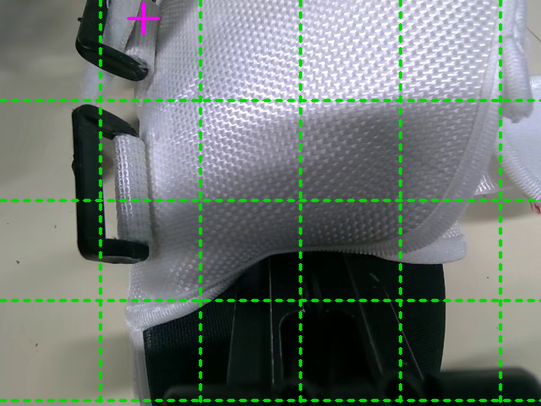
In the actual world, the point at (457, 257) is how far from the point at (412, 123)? roughly 52 millimetres
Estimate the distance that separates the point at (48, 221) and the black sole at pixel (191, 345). roughly 69 millimetres
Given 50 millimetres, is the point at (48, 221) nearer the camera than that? nope
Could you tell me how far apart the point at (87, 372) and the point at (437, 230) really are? roughly 100 millimetres
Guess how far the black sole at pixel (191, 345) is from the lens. roughly 82 millimetres
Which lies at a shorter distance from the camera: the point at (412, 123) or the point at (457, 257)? the point at (412, 123)
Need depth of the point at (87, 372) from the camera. roughly 94 millimetres
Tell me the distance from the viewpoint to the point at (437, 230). roughly 66 millimetres
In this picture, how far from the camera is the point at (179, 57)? roughly 78 millimetres
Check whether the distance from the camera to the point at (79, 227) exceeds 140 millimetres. nope
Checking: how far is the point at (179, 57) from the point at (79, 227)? roughly 45 millimetres
